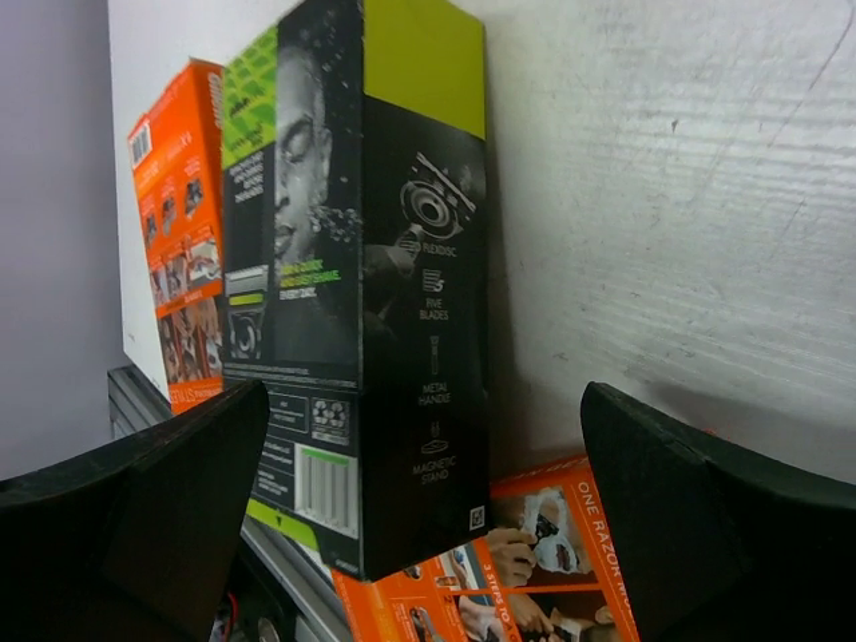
A hand reaching in from which edge of the photo is more likely to knock the orange pack @ column 174, row 143, left or right? Answer: left
For someone behind the camera facing the same way, is the orange pack @ column 174, row 143 on their left-hand side? Answer: yes
